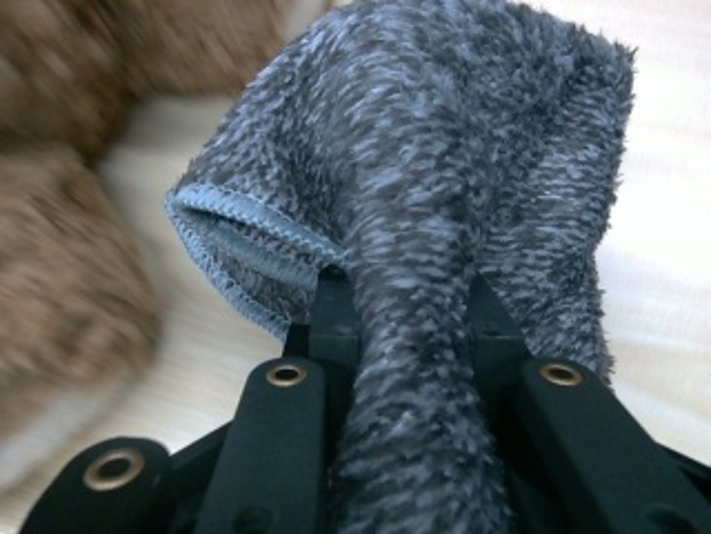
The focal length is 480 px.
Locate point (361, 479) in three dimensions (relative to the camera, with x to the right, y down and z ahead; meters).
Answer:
(0.001, 0.029, 0.066)

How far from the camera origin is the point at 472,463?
2.63 inches

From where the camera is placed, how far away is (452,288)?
0.265 ft

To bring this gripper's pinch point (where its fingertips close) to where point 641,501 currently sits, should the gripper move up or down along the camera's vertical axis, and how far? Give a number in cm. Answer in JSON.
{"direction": "down", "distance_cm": 1.8}

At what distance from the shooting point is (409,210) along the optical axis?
0.084 m

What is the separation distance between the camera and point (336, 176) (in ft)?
0.299

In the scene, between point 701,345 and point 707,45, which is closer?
point 701,345

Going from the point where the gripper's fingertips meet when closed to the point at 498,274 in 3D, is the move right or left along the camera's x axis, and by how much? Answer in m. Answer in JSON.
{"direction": "right", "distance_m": 0.022}

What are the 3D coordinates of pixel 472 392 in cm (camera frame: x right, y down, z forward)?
(1.8, 1.9, 7.4)

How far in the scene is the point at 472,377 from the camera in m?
0.076

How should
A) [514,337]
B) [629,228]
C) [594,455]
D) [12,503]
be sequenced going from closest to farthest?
[594,455]
[514,337]
[12,503]
[629,228]

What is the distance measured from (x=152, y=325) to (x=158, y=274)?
1.9 cm

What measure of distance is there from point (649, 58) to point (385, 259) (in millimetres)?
194

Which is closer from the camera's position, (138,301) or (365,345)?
(365,345)

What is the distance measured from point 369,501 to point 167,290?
13.3 cm

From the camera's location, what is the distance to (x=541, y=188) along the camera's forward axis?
11.3 centimetres

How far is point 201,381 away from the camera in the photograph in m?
0.162

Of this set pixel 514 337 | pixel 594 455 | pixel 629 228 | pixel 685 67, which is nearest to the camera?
pixel 594 455

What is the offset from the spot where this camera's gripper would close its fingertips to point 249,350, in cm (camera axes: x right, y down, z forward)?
(-4.4, 2.2, 5.3)

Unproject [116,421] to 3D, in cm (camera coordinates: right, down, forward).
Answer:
(-7.9, 5.1, 15.9)

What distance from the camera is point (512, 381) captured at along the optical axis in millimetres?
75

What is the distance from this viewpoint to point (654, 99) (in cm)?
19.7

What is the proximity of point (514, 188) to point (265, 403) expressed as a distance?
77 millimetres

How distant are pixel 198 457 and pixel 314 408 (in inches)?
0.70

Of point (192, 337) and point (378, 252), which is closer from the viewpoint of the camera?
point (378, 252)

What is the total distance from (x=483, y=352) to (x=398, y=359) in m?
0.015

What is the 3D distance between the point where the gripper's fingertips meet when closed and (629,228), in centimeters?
11.4
